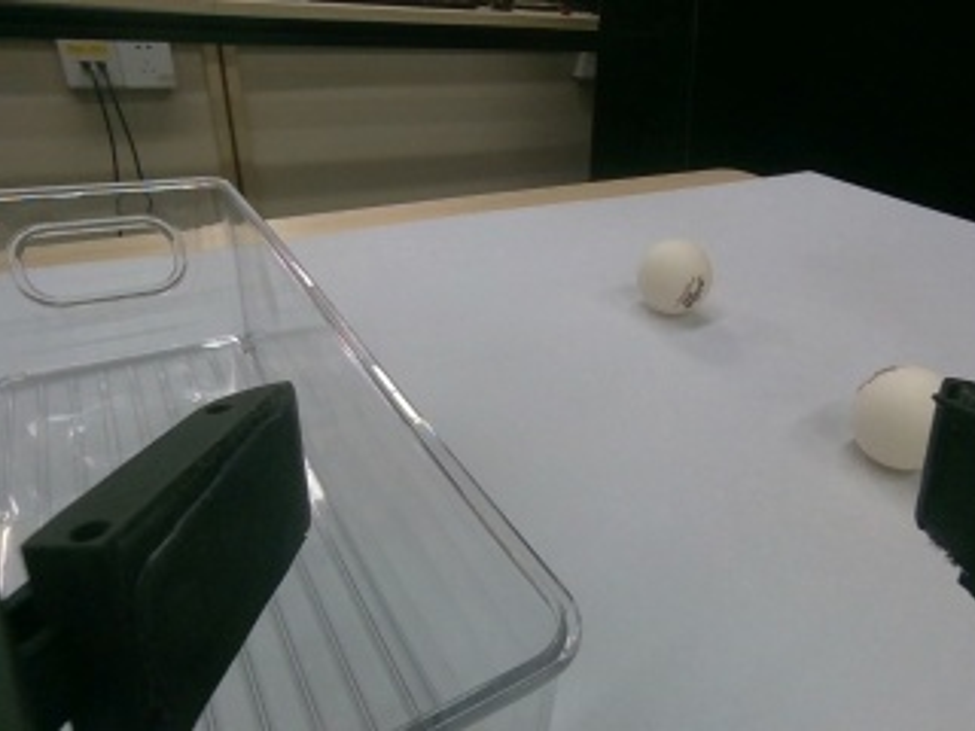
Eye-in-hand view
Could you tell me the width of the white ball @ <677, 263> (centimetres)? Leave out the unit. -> 4
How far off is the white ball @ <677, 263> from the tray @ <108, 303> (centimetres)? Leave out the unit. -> 26
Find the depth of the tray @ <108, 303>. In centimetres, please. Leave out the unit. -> 27
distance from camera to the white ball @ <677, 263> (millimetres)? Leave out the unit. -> 342
